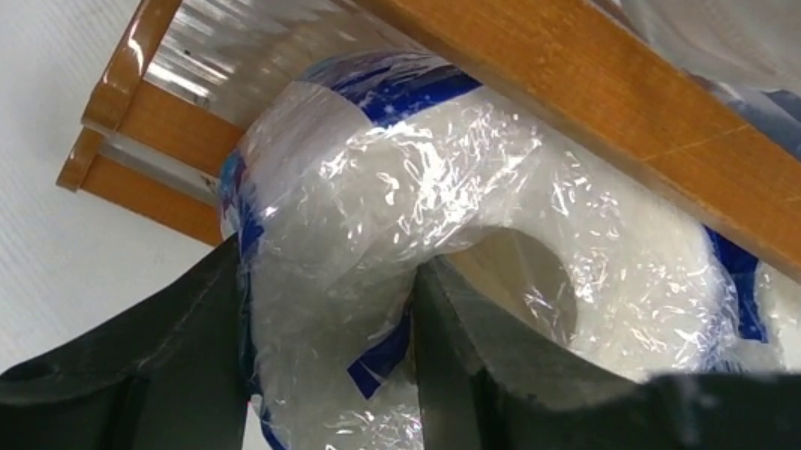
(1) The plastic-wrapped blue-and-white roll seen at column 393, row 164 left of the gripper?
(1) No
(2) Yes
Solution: 1
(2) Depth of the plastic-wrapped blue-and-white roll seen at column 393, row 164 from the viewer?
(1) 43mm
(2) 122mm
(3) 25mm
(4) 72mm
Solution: 2
